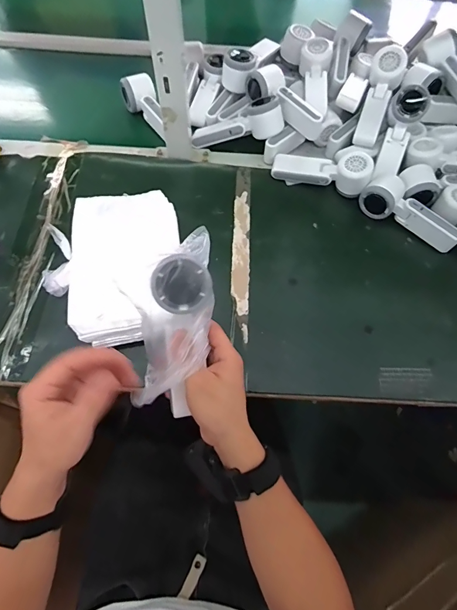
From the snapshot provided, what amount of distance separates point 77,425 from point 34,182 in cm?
49.3

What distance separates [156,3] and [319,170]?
0.327 meters

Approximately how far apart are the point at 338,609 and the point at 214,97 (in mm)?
792

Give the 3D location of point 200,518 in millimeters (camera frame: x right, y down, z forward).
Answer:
(-43, 326, 541)

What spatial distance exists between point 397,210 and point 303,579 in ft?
1.738

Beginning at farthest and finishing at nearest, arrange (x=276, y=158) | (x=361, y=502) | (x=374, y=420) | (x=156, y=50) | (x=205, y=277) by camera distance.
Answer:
(x=374, y=420) > (x=361, y=502) > (x=276, y=158) > (x=156, y=50) > (x=205, y=277)

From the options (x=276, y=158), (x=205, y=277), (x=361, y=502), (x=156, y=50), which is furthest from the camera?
(x=361, y=502)

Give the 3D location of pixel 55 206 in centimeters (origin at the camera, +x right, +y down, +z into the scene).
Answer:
(-28.4, -16.1, 59.0)

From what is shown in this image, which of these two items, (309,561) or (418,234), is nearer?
(309,561)

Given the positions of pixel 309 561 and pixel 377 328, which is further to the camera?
pixel 377 328

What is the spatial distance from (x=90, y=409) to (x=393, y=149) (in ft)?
2.013

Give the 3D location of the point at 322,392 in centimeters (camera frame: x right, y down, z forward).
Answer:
(12.8, 11.9, 48.1)

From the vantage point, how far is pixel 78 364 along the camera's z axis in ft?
1.038

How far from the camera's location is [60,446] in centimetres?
30.0

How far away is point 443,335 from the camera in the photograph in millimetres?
515

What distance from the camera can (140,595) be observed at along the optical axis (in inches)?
18.39

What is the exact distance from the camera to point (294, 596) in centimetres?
35.3

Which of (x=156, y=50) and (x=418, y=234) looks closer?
(x=156, y=50)

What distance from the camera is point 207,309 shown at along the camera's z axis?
353mm

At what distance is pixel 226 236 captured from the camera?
0.581 m

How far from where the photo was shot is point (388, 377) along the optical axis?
489 mm

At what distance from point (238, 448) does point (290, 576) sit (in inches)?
5.87

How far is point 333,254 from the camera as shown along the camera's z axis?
0.565 metres
